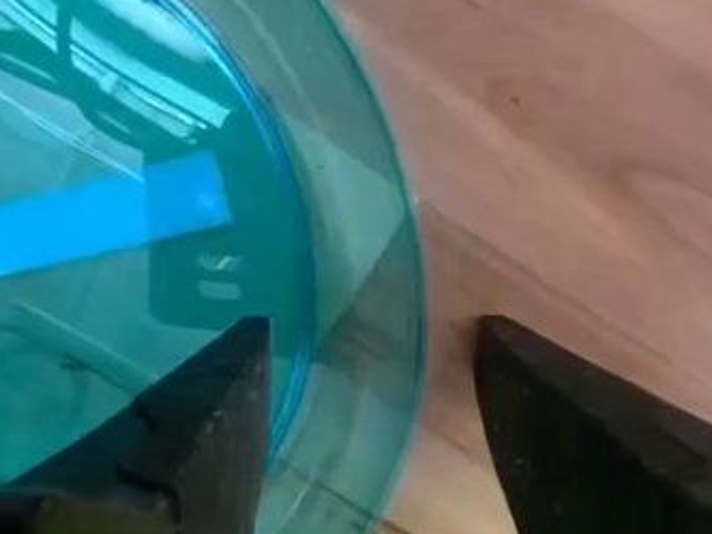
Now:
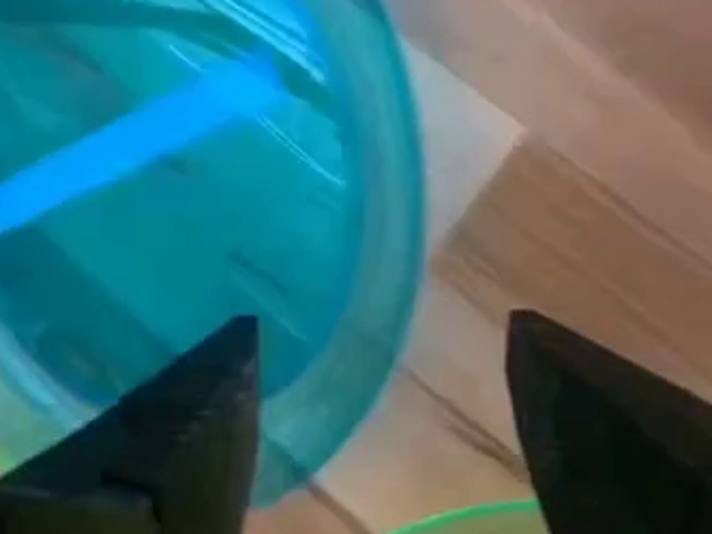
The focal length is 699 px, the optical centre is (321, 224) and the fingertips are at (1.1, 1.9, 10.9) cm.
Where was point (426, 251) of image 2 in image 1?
[309, 337]
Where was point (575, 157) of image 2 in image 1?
[468, 224]
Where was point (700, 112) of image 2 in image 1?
[594, 174]
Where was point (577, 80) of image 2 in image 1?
[469, 146]
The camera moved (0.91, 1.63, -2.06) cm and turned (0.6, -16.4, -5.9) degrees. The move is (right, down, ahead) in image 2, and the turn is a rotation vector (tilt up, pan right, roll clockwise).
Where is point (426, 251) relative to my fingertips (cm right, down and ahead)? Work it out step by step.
In image 1: (309, 337)
Lens distortion: small
With the camera's turn undone = (309, 337) rotated by (-0.6, 16.4, 5.9) degrees = (501, 357)
Parallax in y = 357 − 251 = 106 px
Pixels from centre = 357 − 224 = 133 px
Depth = (focal length × move down − pixels from centre × move ahead) ÷ parallax = (699 × 1.63 − 133 × (-2.06)) ÷ 106 = (1139.37 − (-273.98)) ÷ 106 = 1413.35 ÷ 106 = 13.3 cm
Right of the camera = (x − centre x) × depth ÷ focal length = (426 − 321) × 13.3 ÷ 699 = 2.0 cm
Down from the camera = (y − centre y) × depth ÷ focal length = (251 − 224) × 13.3 ÷ 699 = 0.5 cm
From the fingertips = (right, down, depth) − fingertips = (2.0, 0.5, 13.3) − (1.1, 1.9, 10.9) = (0.9, -1.4, 2.4) cm
Between the fingers? no
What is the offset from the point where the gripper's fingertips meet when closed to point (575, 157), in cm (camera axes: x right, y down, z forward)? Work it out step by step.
In image 1: (468, 224)
Lens distortion: small
With the camera's turn undone = (468, 224) rotated by (-0.6, 16.4, 5.9) degrees = (695, 260)
Parallax in x = 695 − 575 = 120 px
Pixels from centre = 695 − 321 = 374 px
Depth = (focal length × move right − pixels from centre × move ahead) ÷ parallax = (699 × 0.91 − 374 × (-2.06)) ÷ 120 = (636.09 − (-770.44)) ÷ 120 = 1406.53 ÷ 120 = 11.7 cm
Right of the camera = (x − centre x) × depth ÷ focal length = (575 − 321) × 11.7 ÷ 699 = 4.3 cm
Down from the camera = (y − centre y) × depth ÷ focal length = (157 − 224) × 11.7 ÷ 699 = -1.1 cm
From the fingertips = (right, down, depth) − fingertips = (4.3, -1.1, 11.7) − (1.1, 1.9, 10.9) = (3.2, -3.0, 0.8) cm
Between the fingers? no
